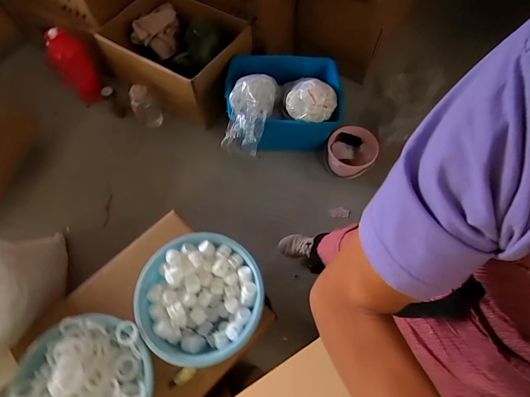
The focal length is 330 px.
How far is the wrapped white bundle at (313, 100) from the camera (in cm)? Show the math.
Edges: (284, 100), (337, 100)
Real size ≈ 22.8 cm
Apparent size = 337 − 284 = 53 px
Depth = focal length × real size / apparent size = 330 × 22.8 / 53 = 142.0 cm
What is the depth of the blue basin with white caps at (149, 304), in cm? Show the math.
Edges: (199, 232), (199, 368)
Real size ≈ 41.0 cm
Apparent size = 368 − 232 = 136 px
Depth = focal length × real size / apparent size = 330 × 41.0 / 136 = 99.5 cm
